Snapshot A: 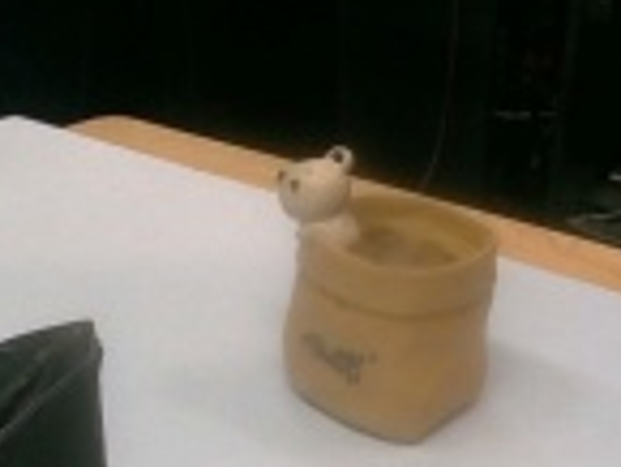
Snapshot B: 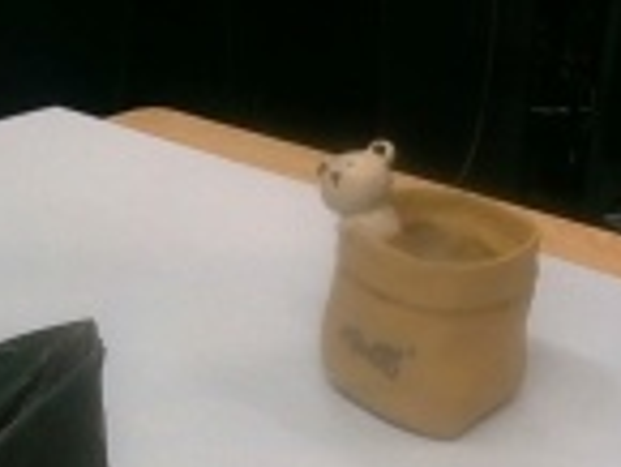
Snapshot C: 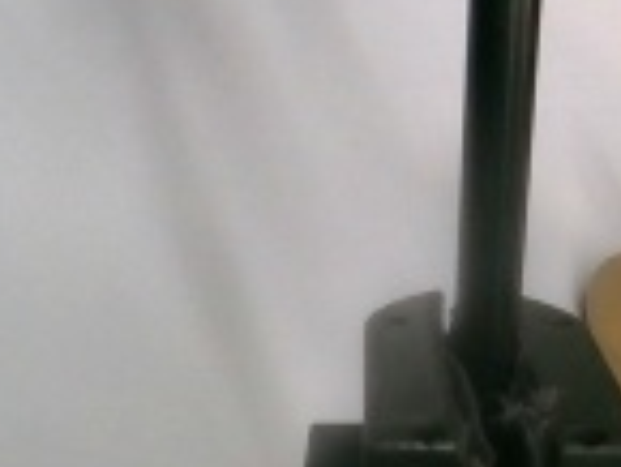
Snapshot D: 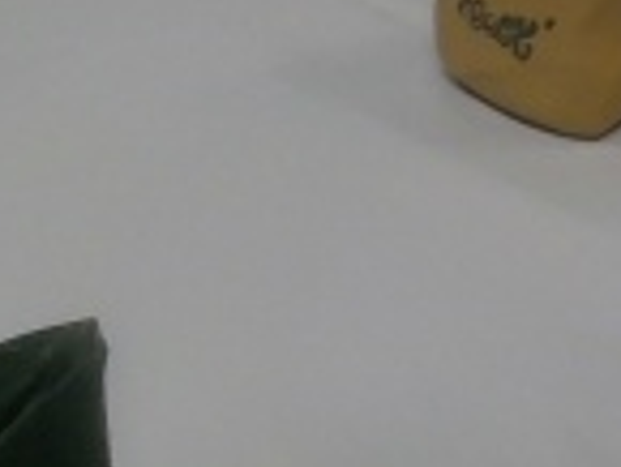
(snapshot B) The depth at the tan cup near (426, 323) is 13.2 inches.
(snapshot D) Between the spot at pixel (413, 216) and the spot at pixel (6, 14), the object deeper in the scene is the spot at pixel (6, 14).
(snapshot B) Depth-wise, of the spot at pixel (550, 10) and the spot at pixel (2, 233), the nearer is the spot at pixel (2, 233).
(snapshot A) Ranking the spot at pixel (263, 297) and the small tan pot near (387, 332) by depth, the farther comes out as the spot at pixel (263, 297).
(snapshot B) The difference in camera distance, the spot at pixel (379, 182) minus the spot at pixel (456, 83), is -52.3 inches.
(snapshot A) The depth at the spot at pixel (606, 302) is 18.3 inches.
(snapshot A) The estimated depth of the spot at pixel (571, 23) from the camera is 65.0 inches.
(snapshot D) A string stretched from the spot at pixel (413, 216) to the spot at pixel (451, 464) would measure 3.5 inches.
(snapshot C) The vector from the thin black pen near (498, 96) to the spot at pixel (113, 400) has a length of 5.6 inches.
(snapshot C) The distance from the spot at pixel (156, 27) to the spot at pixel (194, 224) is 2.4 inches.
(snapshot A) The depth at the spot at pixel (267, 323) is 17.8 inches.
